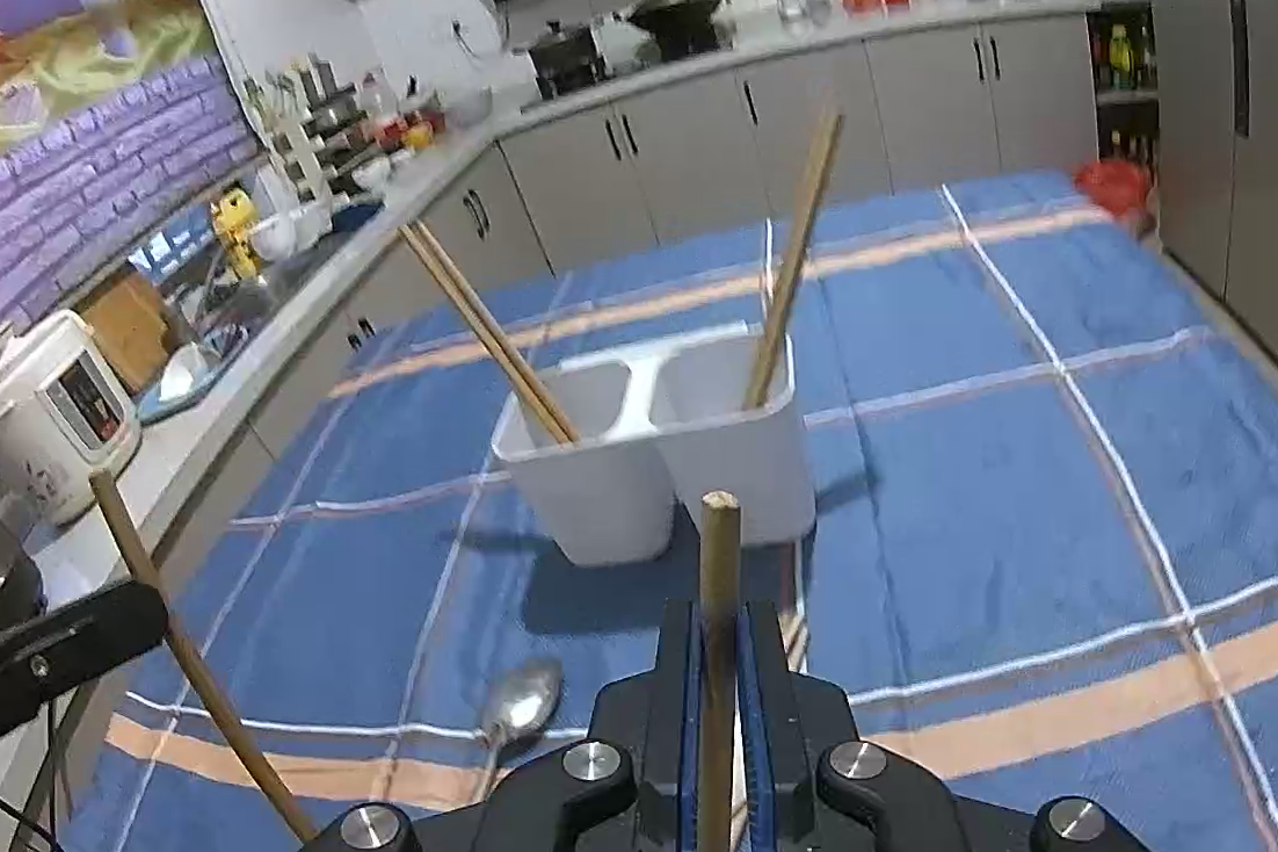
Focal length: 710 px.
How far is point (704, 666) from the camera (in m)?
0.117
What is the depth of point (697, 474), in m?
0.342
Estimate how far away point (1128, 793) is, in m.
0.216
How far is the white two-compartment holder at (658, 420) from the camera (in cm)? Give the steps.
True size ≈ 14.6 cm
Opposite edges: (509, 473), (801, 425)
Apparent size = √((801 − 509)² + (473 − 425)²) = 296 px
Distance from the camera = focal length × true size ÷ apparent size = 710 × 14.6 ÷ 296 = 35.0 cm
